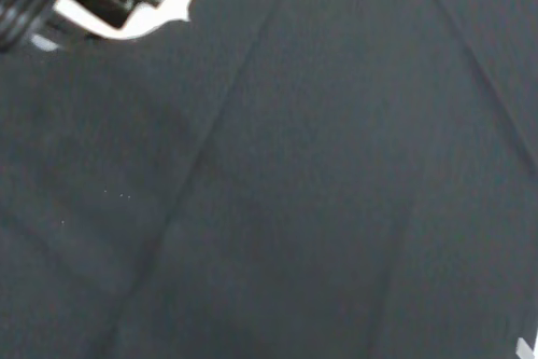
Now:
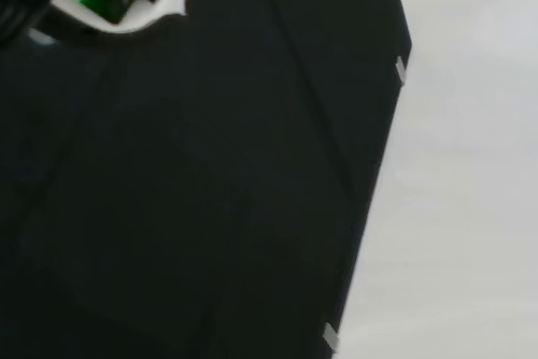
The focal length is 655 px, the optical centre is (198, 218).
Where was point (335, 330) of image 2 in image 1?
[531, 347]
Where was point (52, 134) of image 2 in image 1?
[189, 141]
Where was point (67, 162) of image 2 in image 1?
[206, 169]
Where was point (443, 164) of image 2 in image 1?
out of view
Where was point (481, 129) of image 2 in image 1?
out of view
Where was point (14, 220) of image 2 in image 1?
[155, 232]
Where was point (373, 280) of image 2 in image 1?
out of view
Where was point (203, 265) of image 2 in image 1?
[366, 275]
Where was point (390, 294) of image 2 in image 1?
out of view
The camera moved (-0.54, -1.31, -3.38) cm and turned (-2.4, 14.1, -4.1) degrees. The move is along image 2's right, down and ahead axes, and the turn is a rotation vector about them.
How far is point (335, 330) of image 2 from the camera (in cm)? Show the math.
Same point in image 1: (531, 347)
Lens distortion: small
Without the rotation = (531, 347) rotated by (2.4, -14.1, 4.1) degrees = (338, 325)
Shift in y = 325 - 330 = -5 px, too small to triangulate
Depth: about 79.8 cm
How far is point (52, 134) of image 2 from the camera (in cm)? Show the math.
Same point in image 1: (189, 141)
Lens distortion: small
Without the rotation = (189, 141) rotated by (2.4, -14.1, 4.1) degrees = (30, 103)
Shift in y = 103 - 134 = -31 px
Pixels from centre = 103 - 218 = -115 px
Depth = (focal length * move down - pixels from centre * move ahead) / shift = (655 * (-1.31) - (-115) * (-3.38)) / (-31) = (-858.05 - 388.7) / (-31) = -1246.75 / (-31) = 40.2 cm
